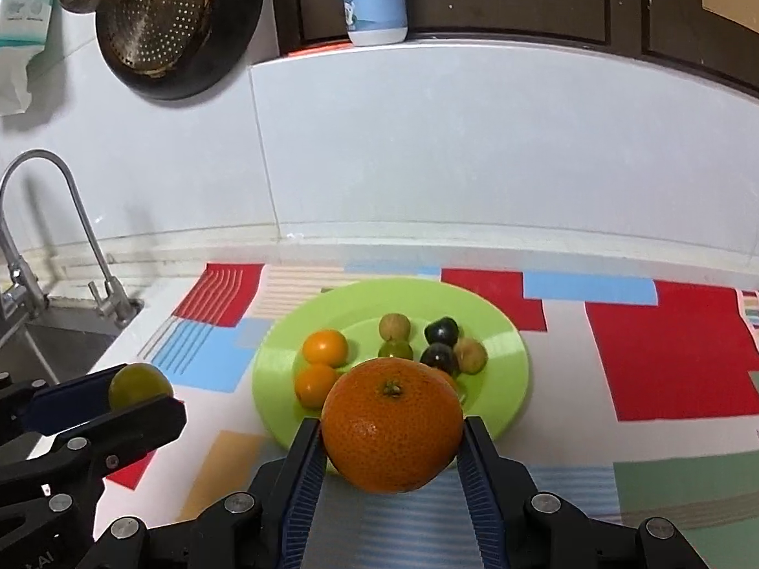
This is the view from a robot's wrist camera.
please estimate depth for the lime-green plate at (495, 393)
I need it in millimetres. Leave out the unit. 284
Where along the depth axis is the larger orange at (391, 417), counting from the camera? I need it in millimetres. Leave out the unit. 100
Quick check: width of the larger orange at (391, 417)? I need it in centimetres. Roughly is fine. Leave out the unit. 4
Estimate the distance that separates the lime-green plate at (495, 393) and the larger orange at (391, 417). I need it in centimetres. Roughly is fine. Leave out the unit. 20
